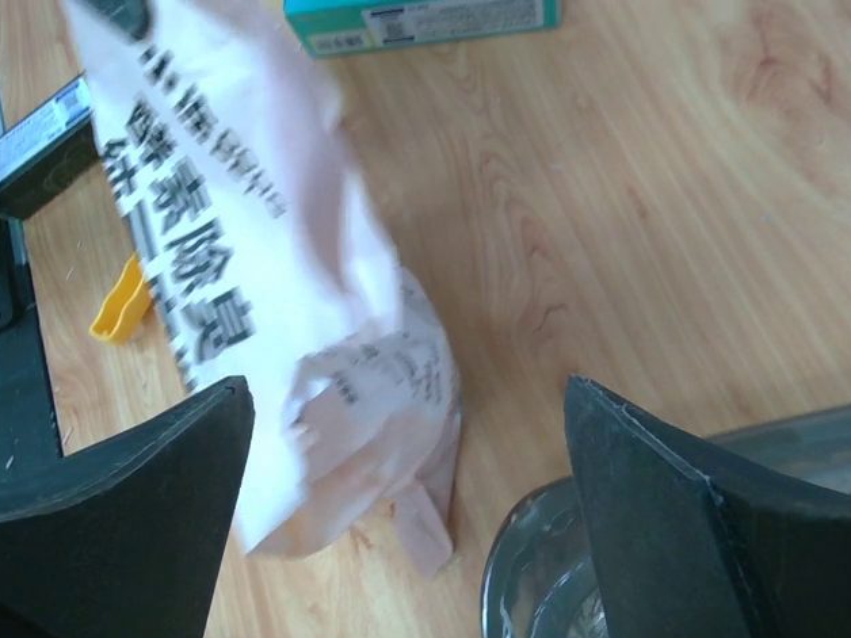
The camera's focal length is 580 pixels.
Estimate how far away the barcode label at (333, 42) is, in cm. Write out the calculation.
True span ≈ 4.3 cm
Edges: (312, 45), (369, 39)
Apparent span = sqrt((369 - 312)^2 + (45 - 39)^2) = 57 px
Distance = focal length * true span / apparent span = 580 * 4.3 / 57 = 43.8 cm
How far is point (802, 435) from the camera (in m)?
0.25
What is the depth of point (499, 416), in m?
0.35
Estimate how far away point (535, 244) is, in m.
0.37
